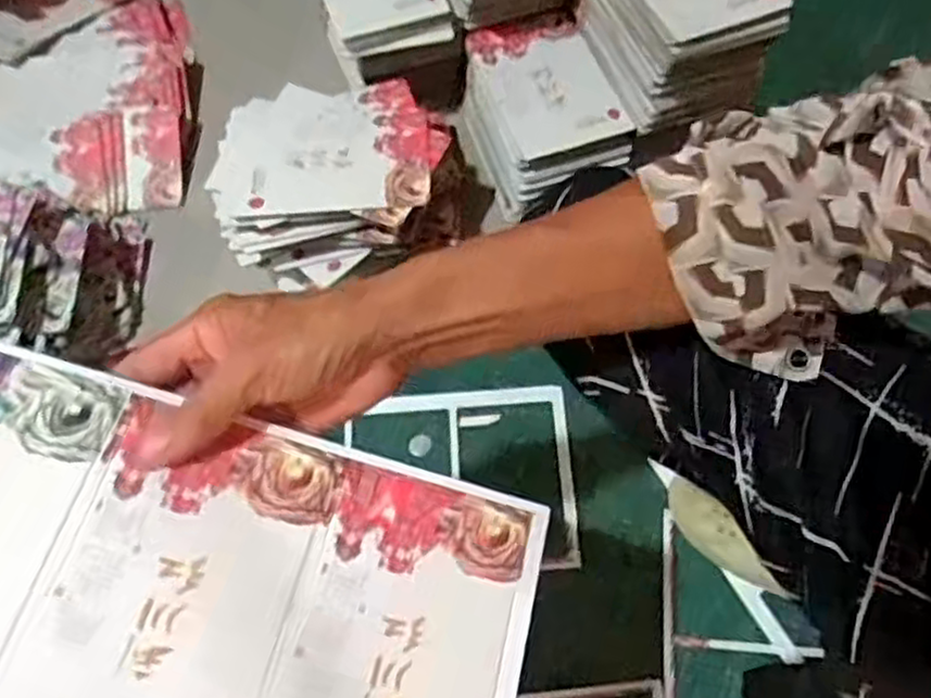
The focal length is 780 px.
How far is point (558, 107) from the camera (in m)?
0.587
